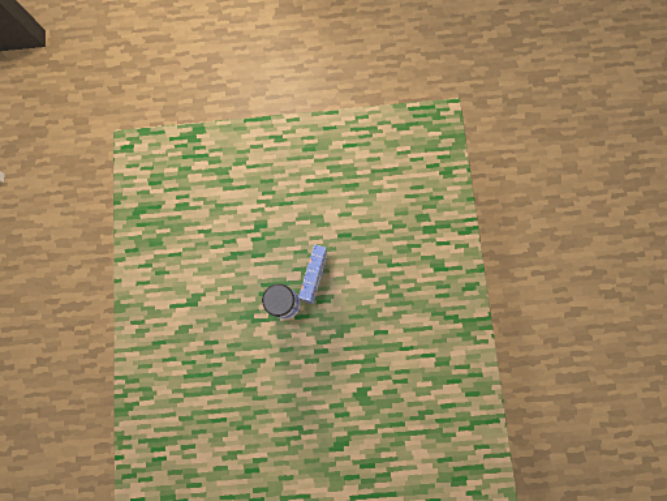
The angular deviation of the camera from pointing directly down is 10 deg.
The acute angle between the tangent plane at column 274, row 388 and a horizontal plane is 0 deg.
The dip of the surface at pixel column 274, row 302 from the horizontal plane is 0 deg.
